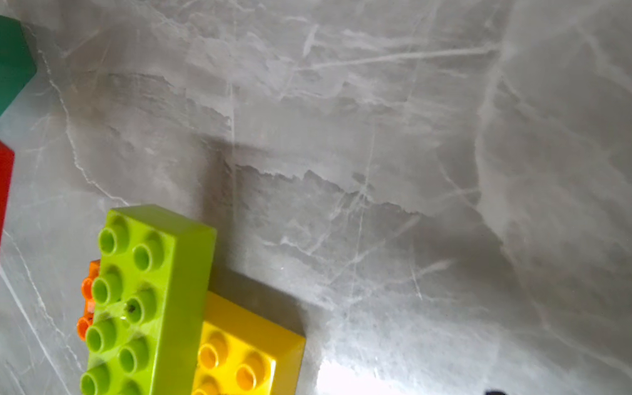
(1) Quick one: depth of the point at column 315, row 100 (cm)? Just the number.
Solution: 15.1
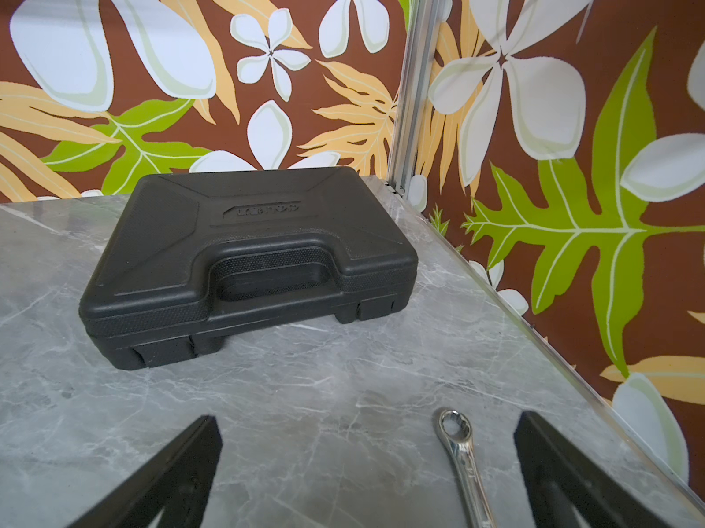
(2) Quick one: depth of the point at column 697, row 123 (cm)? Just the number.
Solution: 18.9
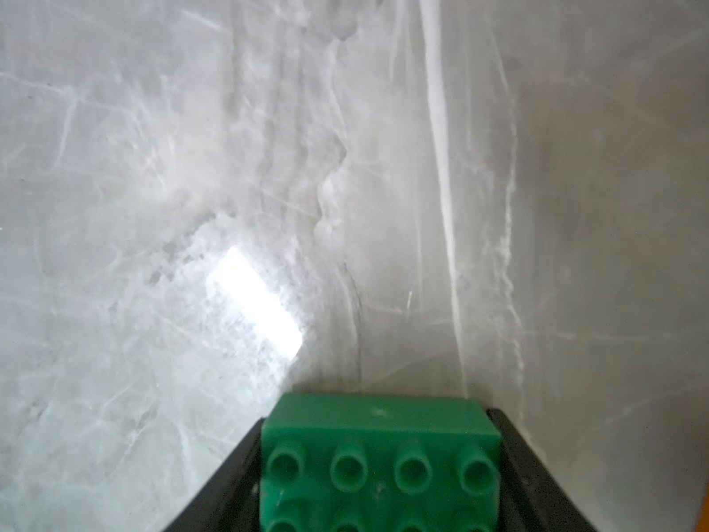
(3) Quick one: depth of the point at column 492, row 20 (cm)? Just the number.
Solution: 8.2
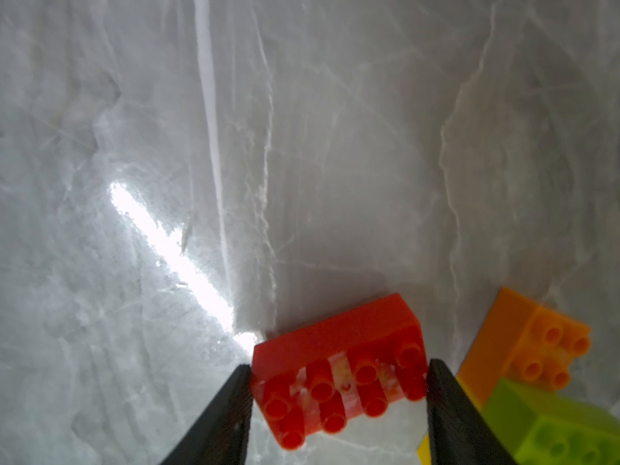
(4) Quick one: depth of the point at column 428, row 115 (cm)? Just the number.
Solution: 10.0
